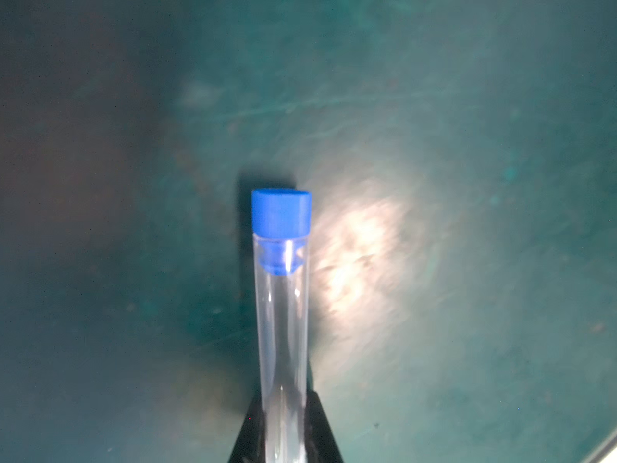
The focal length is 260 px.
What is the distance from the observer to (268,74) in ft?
0.216

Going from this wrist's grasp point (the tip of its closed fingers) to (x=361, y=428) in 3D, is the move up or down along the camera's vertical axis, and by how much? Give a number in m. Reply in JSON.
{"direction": "down", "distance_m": 0.022}

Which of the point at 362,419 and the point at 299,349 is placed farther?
the point at 362,419

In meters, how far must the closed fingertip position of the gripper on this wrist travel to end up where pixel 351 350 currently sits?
0.027

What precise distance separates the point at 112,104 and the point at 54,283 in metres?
0.051

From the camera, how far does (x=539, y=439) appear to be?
0.128 metres

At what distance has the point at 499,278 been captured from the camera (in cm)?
9.7

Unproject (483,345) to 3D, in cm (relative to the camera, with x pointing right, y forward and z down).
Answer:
(6.7, 10.5, 4.1)

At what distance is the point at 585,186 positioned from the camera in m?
0.093

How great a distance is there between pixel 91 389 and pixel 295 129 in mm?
103

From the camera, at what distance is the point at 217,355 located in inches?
3.35

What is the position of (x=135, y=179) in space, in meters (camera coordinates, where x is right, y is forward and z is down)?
(-0.047, 0.066, -0.013)

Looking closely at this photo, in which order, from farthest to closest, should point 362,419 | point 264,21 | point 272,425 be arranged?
point 362,419
point 272,425
point 264,21

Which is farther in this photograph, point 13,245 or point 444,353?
point 444,353

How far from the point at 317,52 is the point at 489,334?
0.109 m

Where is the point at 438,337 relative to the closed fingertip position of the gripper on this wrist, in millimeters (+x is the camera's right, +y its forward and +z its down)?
(57, 7, -17)

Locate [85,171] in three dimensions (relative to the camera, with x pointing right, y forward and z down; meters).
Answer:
(-0.058, 0.063, -0.015)

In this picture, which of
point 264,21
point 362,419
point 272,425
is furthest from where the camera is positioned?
point 362,419

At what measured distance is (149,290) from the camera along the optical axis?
0.074 m

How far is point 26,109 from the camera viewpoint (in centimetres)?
5.7

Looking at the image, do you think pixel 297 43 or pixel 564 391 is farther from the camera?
pixel 564 391

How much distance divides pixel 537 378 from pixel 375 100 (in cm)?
12.7

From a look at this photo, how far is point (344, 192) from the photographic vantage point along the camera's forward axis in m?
0.078

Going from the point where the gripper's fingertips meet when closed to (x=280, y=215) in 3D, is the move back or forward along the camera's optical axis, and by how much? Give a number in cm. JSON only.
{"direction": "back", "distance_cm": 2.7}

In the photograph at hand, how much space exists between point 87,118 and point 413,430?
0.505 feet

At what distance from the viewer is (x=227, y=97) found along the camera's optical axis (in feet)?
0.214

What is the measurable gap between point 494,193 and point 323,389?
0.280ft
